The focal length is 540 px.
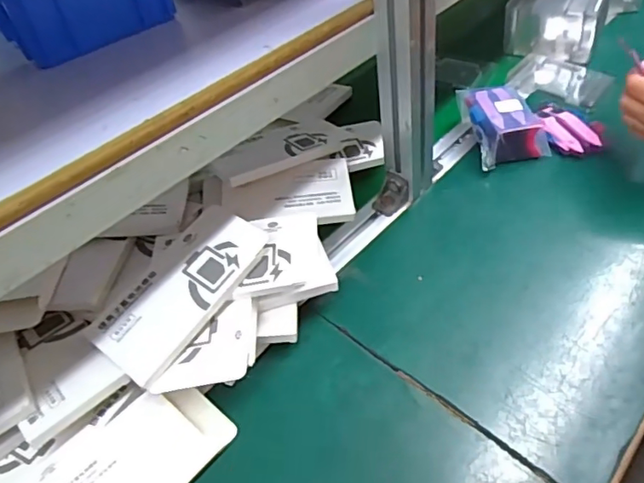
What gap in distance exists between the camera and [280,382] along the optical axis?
1.572 feet

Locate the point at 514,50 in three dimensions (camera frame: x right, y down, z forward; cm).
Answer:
(29.2, -28.8, 78.9)

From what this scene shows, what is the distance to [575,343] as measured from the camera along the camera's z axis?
47.2 centimetres

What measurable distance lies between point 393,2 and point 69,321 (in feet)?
1.324

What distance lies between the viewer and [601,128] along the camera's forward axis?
2.146ft

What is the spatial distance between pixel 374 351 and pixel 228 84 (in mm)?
262

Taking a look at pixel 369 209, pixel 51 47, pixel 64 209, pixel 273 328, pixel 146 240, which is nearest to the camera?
pixel 64 209

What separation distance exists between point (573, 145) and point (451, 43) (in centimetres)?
48.3

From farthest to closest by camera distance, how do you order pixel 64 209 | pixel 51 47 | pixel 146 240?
pixel 146 240 → pixel 51 47 → pixel 64 209

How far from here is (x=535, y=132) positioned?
0.616 m

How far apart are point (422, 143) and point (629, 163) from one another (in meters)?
0.264

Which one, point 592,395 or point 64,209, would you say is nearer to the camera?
point 64,209

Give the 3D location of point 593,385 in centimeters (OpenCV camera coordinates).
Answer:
(22.9, 12.1, 44.4)

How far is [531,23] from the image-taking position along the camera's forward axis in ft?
2.535

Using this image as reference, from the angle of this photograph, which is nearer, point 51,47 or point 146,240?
point 51,47

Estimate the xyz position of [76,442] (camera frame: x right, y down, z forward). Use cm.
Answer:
(-19.6, 16.1, 45.4)

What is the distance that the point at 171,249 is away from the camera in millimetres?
503

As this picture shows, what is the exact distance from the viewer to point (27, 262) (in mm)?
352

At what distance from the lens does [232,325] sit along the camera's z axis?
0.463 meters

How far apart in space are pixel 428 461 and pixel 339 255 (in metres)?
0.222

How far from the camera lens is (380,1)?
459mm

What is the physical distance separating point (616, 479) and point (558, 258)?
8.52 inches

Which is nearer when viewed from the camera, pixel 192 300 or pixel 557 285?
pixel 192 300
